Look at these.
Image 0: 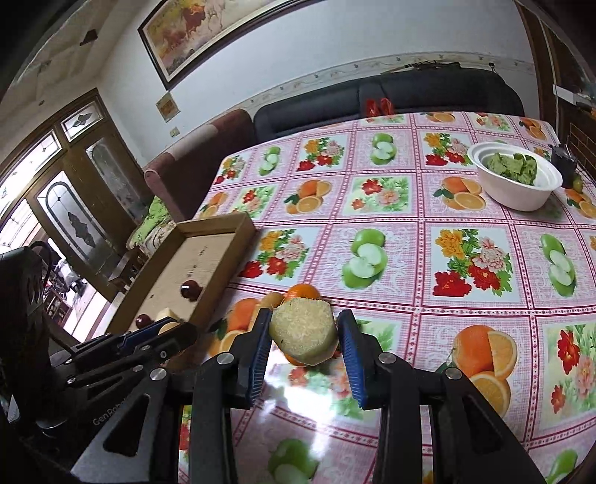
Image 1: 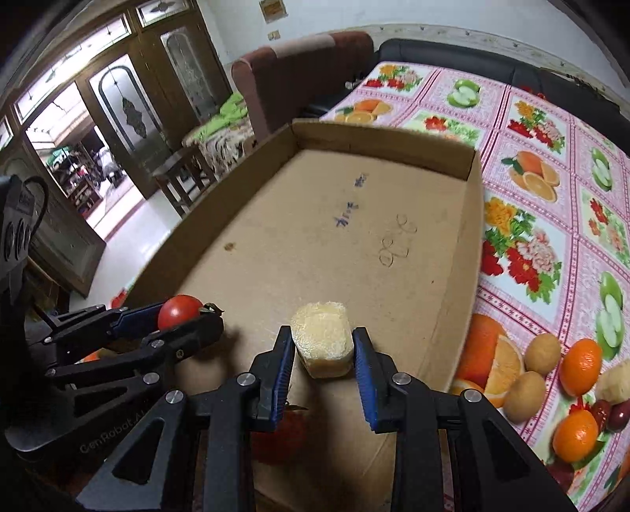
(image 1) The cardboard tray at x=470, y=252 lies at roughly 12 centimetres from the camera.
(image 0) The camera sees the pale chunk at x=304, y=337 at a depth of 10 centimetres.
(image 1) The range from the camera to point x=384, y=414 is 6 centimetres.
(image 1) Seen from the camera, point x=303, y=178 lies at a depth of 23 centimetres.
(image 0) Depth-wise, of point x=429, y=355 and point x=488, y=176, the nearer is point x=429, y=355.
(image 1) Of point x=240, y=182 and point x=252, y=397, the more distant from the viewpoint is point x=240, y=182.
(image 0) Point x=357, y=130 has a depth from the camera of 41 centimetres.
